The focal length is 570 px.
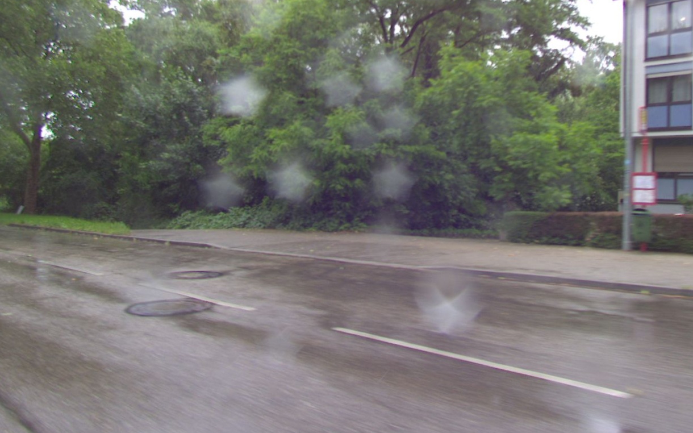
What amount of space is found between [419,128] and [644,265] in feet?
31.1

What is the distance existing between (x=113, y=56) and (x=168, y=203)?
30.1 ft

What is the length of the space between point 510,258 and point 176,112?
63.5 feet

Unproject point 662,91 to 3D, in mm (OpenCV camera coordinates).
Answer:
(12112, -4613, 20582)

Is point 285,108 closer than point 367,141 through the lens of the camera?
Yes

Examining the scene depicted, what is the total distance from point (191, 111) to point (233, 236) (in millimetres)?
9963

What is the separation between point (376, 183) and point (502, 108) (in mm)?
5347

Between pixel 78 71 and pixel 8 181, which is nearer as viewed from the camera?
pixel 78 71

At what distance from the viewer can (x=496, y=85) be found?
16339 millimetres

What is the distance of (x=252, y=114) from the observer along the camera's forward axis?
25.7 metres

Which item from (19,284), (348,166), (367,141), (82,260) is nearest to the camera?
(19,284)

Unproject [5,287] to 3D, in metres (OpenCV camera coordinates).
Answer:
(-5.20, 1.03, 9.25)

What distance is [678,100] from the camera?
2016 centimetres

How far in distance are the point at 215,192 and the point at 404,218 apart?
34.4ft

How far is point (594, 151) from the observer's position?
15.9m

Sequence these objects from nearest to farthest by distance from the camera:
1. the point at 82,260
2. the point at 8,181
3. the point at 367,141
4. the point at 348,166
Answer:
1. the point at 82,260
2. the point at 348,166
3. the point at 367,141
4. the point at 8,181

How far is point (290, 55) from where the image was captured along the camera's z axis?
18.9 m

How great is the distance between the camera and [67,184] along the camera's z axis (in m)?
44.1

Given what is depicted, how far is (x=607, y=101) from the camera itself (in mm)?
41092

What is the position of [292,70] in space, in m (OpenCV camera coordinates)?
(-1.89, -4.98, 19.82)

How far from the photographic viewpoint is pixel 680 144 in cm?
2086

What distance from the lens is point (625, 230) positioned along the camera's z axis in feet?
44.3

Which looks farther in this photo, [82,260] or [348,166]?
[348,166]
